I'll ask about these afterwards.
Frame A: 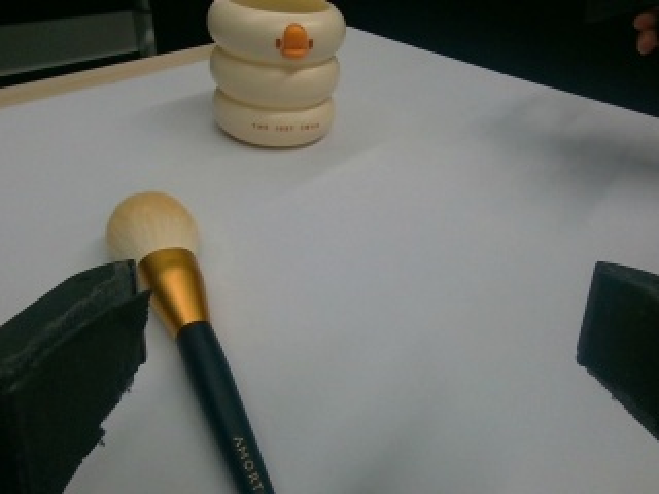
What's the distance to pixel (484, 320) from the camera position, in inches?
9.6 inches
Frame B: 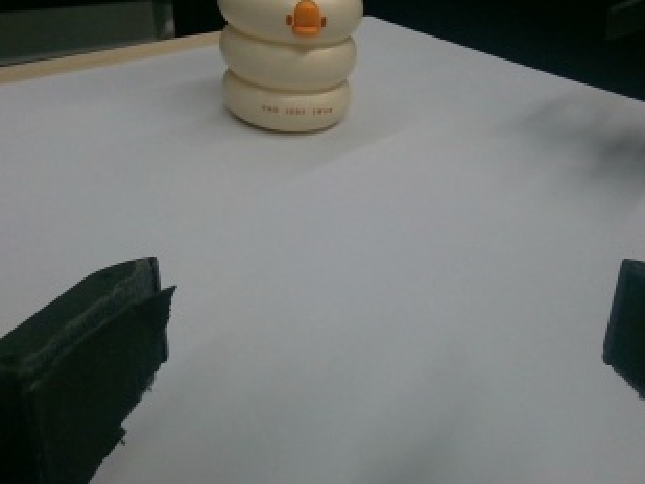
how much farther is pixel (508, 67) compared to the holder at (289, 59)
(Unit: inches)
8.9 inches
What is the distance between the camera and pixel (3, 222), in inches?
9.6 inches
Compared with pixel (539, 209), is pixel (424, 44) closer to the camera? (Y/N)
N
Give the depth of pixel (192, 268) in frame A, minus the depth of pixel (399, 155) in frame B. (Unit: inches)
-5.0 inches
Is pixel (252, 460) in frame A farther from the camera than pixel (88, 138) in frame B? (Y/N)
N
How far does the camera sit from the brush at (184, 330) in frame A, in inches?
7.6 inches
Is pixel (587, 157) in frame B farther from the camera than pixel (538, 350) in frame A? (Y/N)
Y
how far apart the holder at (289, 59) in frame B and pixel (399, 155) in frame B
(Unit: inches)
4.2 inches
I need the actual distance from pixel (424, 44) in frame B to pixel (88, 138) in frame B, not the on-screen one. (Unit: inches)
16.7 inches
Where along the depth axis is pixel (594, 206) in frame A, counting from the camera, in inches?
13.8 inches
